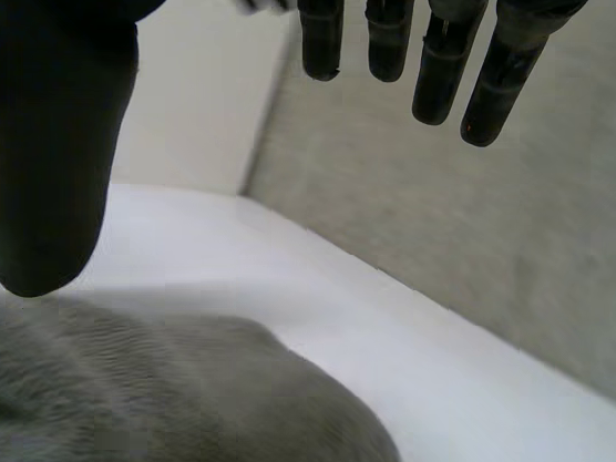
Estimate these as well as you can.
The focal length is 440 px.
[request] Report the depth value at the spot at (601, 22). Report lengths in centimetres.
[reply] 57.2 cm, roughly.
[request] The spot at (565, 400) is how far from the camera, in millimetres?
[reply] Its depth is about 506 mm.
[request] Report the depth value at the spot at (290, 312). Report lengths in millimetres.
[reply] Approximately 483 mm.
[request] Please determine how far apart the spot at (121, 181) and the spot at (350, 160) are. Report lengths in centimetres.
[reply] I'd say 41.5 cm.
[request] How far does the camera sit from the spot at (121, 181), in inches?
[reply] That's 30.2 in.
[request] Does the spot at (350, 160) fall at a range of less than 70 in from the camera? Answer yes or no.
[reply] yes
